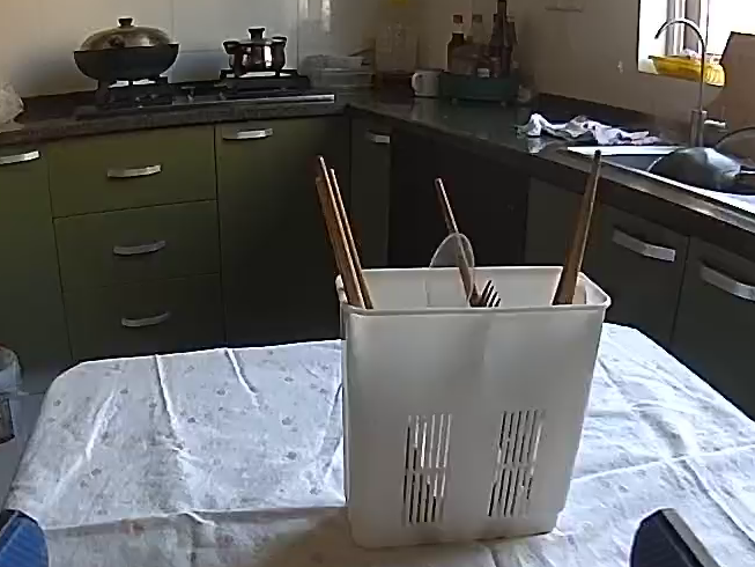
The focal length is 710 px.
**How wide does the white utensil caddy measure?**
~13.7 cm

